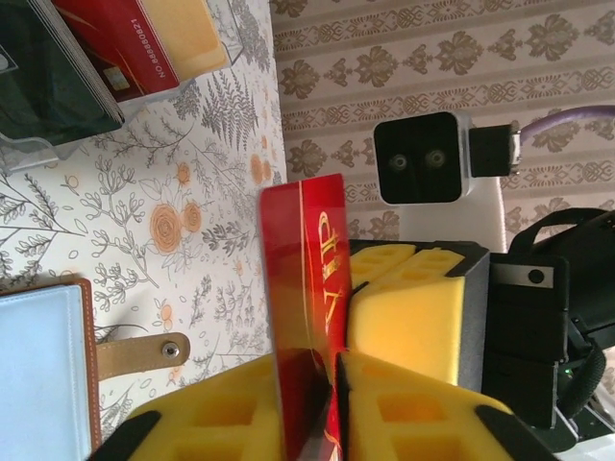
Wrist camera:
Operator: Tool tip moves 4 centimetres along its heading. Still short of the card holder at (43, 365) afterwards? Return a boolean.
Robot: true
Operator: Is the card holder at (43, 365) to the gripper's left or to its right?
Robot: left
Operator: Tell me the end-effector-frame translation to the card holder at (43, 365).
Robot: left by 13.0 centimetres / down by 6.4 centimetres / forward by 6.2 centimetres
